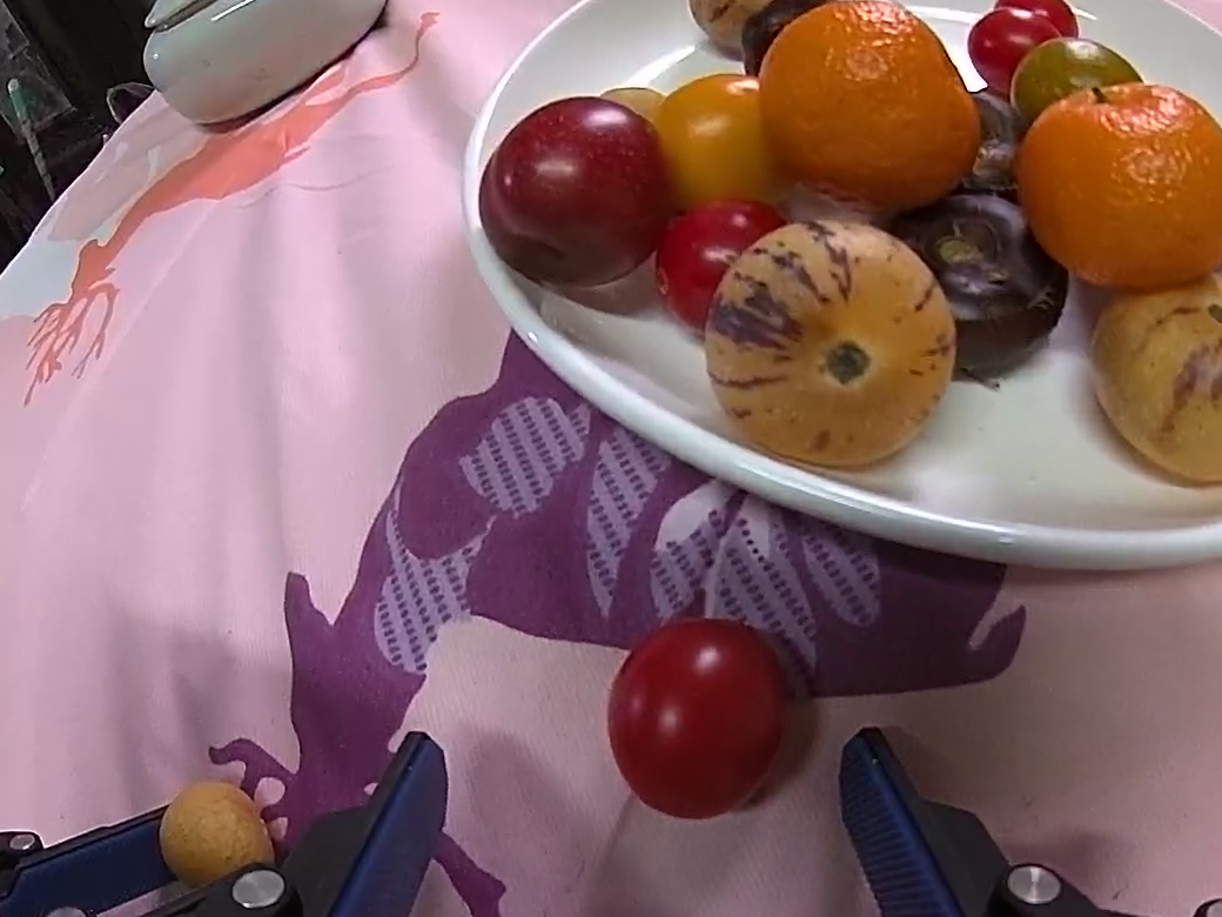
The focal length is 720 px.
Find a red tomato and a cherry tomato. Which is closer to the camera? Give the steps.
Red tomato: at (699, 701), depth ≈ 10.9 cm
Cherry tomato: at (1006, 37), depth ≈ 15.1 cm
Compare the depths: 10.9 < 15.1
Closer to the camera: red tomato
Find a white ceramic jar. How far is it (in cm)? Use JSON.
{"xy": [268, 5], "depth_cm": 23.0}
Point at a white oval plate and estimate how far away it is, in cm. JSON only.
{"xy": [1019, 473], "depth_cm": 12.6}
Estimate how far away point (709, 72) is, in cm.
19.6
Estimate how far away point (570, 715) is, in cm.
13.5
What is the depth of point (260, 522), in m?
0.17
